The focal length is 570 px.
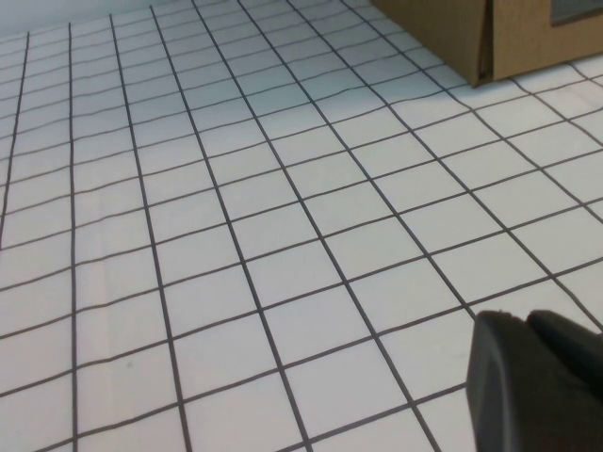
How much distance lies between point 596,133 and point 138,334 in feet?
1.031

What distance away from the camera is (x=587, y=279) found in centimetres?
29.1

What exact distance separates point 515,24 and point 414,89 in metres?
0.085

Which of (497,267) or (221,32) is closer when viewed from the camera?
(497,267)

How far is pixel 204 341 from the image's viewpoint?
291 mm

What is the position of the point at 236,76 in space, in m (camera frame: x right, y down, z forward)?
(-0.052, -0.140, 0.512)

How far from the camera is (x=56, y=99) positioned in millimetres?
521

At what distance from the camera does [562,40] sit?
42.0 centimetres

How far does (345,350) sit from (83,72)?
0.420 m

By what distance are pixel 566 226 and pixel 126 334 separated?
0.247 m

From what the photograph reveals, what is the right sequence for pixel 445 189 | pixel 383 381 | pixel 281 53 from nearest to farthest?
pixel 383 381
pixel 445 189
pixel 281 53

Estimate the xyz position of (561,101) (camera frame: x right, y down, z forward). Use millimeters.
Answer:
(190, -95, 411)

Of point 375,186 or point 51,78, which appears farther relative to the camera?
point 51,78

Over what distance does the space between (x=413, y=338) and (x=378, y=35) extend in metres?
0.352

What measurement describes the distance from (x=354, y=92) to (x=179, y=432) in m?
0.307

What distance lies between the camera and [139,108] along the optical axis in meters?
0.489

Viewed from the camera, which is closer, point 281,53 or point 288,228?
point 288,228

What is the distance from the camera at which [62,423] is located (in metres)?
0.266

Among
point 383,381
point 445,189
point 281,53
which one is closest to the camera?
point 383,381

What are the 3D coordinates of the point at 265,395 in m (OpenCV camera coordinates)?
(-0.014, 0.075, 0.263)

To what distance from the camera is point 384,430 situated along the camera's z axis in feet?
0.798

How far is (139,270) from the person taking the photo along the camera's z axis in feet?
1.105

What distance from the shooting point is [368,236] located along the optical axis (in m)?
0.335
